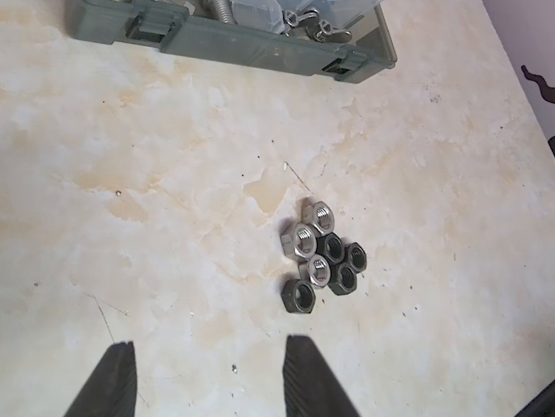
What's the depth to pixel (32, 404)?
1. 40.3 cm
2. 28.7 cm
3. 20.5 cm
3
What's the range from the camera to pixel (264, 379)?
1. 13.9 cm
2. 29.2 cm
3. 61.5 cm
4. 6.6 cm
2
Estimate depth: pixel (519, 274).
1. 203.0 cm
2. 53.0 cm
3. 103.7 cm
2
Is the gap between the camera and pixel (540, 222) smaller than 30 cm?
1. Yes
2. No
2
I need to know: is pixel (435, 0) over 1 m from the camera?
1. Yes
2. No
2
